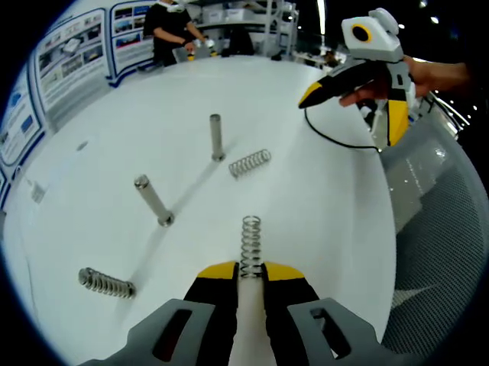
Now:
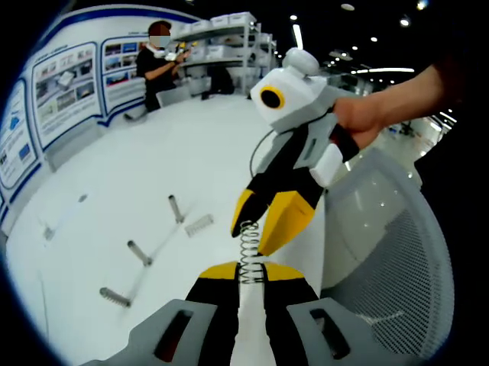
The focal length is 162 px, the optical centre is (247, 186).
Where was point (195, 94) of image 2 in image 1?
[213, 54]
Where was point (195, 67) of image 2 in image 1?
[212, 29]
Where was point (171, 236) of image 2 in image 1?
[205, 179]
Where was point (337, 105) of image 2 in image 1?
moved
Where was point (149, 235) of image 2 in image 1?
[169, 179]
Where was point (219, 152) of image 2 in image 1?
[256, 94]
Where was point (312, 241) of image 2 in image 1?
[379, 198]
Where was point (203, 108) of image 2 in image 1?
[226, 62]
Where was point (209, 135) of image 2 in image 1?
[240, 81]
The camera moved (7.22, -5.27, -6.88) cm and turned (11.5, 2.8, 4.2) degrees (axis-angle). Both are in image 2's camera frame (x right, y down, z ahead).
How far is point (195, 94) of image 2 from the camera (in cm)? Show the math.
Match in image 1: (213, 54)
Lens distortion: too large to triangulate
Estimated depth: about 186.9 cm
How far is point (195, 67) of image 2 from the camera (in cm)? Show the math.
Match in image 1: (212, 29)
Lens distortion: too large to triangulate
Estimated depth: about 218.0 cm
